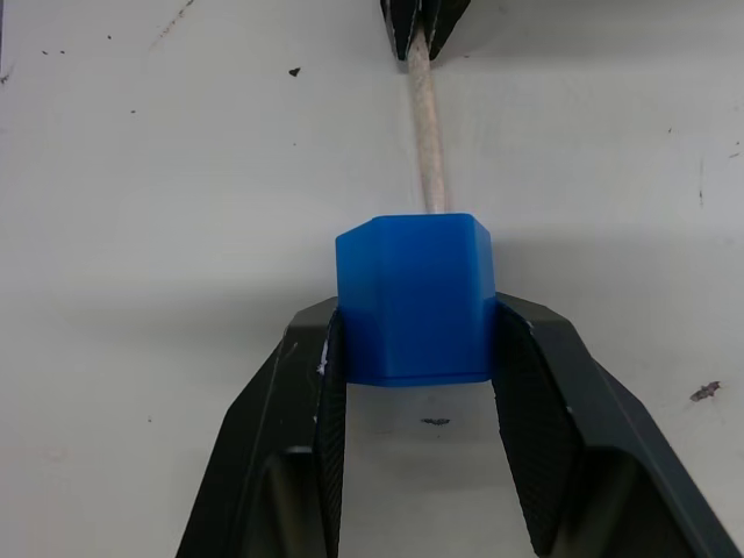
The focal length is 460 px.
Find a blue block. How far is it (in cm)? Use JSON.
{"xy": [416, 290], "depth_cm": 8.0}
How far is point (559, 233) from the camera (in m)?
0.101
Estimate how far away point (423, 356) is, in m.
0.079
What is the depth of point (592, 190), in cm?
10.3
